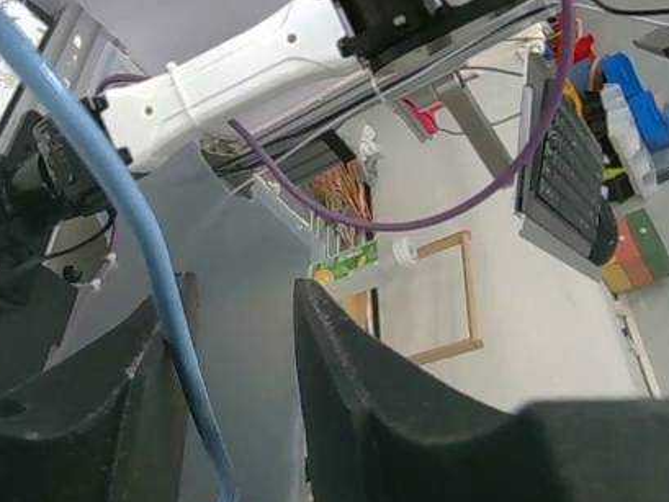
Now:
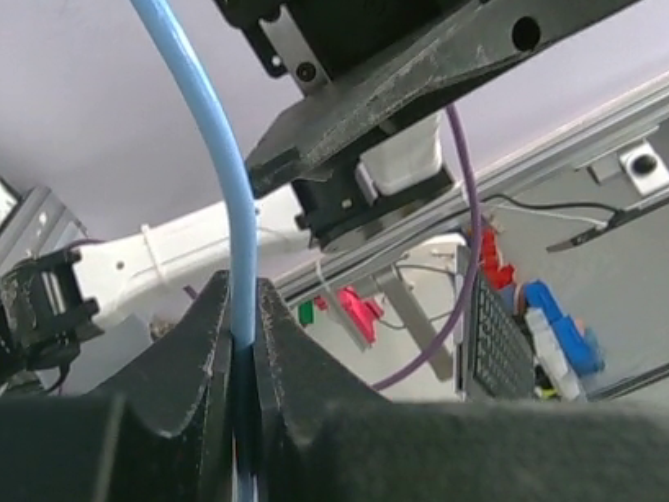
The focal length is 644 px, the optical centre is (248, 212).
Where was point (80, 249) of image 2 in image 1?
[107, 93]
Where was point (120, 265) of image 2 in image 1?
[148, 110]
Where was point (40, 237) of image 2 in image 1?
[77, 63]
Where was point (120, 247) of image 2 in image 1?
[147, 89]
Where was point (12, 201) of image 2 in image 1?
[42, 27]
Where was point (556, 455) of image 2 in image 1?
on the gripper
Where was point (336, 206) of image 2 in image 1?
[388, 24]
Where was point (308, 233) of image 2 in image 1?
[354, 59]
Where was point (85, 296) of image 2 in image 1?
[117, 146]
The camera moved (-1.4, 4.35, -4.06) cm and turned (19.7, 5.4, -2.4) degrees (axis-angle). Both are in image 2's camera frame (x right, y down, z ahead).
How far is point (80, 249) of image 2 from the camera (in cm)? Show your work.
Match in image 1: (107, 93)
Lens distortion: small
With the camera's turn undone = (107, 93) rotated by (-19.7, -5.4, 2.4) degrees = (43, 309)
Disparity in y = 309 − 249 = 60 px
Pixels from centre = 309 − 212 = 97 px
Depth = (focal length × move down − pixels from centre × move ahead) / disparity = (644 × 4.35 − 97 × (-4.06)) / 60 = (2801.4 − (-393.82)) / 60 = 3195.22 / 60 = 53.3 cm
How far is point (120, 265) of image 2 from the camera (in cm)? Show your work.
Match in image 1: (148, 110)
Lens distortion: small
With the camera's turn undone = (148, 110) rotated by (-19.7, -5.4, 2.4) degrees = (83, 328)
Disparity in y = 328 − 265 = 63 px
Pixels from centre = 328 − 212 = 116 px
Depth = (focal length × move down − pixels from centre × move ahead) / disparity = (644 × 4.35 − 116 × (-4.06)) / 63 = (2801.4 − (-470.96)) / 63 = 3272.36 / 63 = 51.9 cm
